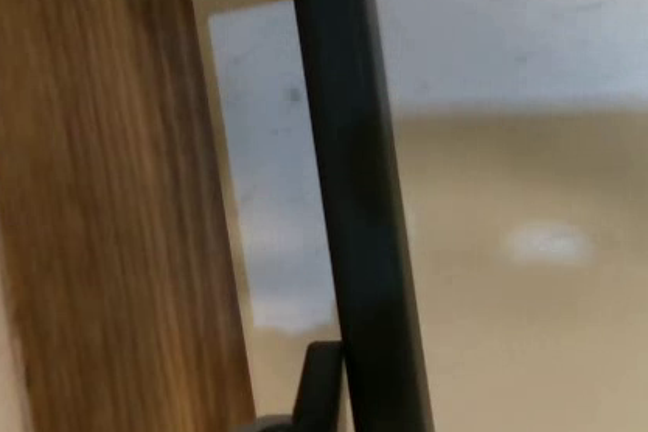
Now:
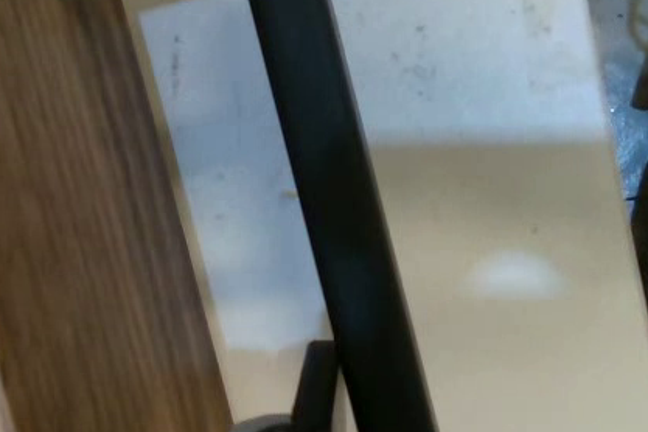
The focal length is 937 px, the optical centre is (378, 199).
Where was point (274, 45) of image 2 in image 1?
moved
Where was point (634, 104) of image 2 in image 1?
out of view
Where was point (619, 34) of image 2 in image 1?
out of view
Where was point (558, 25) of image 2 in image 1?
out of view
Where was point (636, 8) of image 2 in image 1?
out of view
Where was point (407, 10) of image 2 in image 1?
out of view
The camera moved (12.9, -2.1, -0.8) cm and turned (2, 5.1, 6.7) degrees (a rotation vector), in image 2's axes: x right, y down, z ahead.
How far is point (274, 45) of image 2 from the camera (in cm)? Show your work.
Same point in image 1: it moved, so can't triangulate
Estimated depth ≈ 16.8 cm
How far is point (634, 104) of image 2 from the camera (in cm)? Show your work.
Same point in image 1: out of view, so can't triangulate
Estimated depth ≈ 76.8 cm
